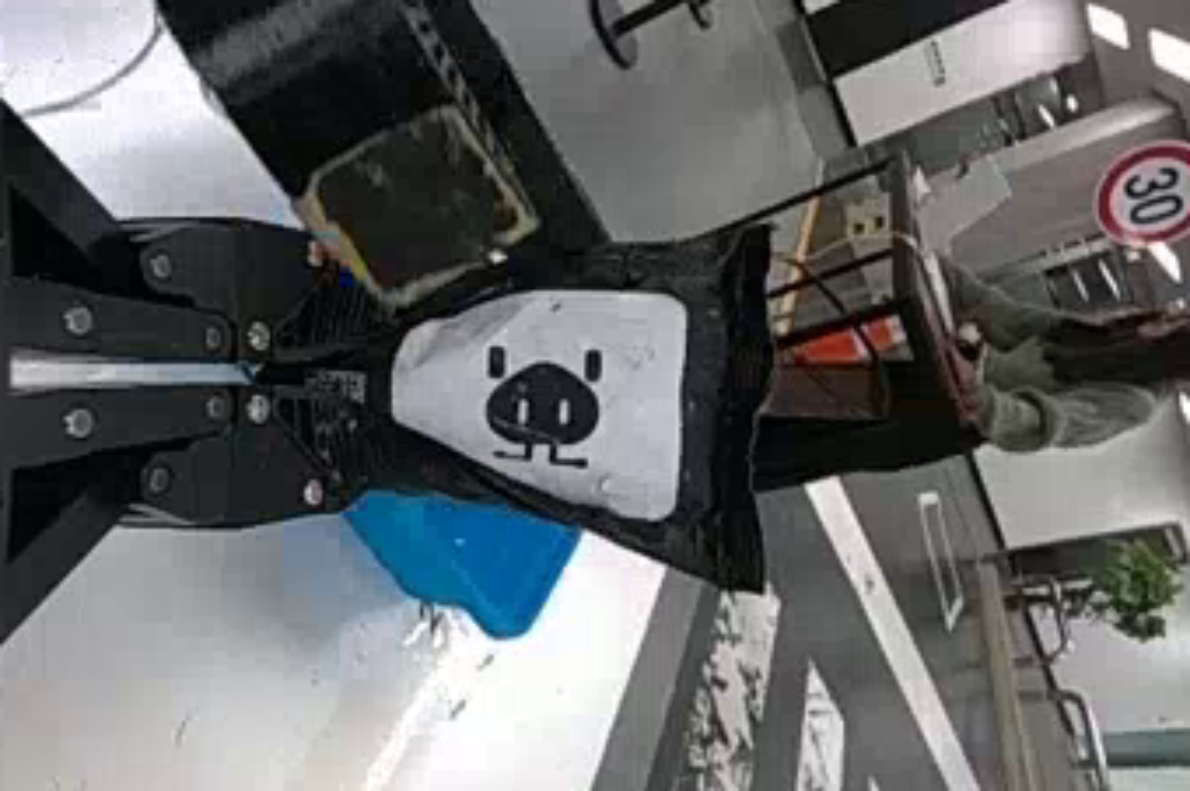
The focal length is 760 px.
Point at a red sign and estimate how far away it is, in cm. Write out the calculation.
Location: (1156, 187)
Endpoints: (1156, 141), (1156, 243)
Size in pixels = 243 - 141 = 102 px
Actual size ~ 41.6 cm
Distance = focal length * actual size / size in pixels = 760 * 41.6 / 102 = 310.0 cm
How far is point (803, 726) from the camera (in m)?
2.808
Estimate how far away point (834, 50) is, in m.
6.557
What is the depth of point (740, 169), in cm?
413.6
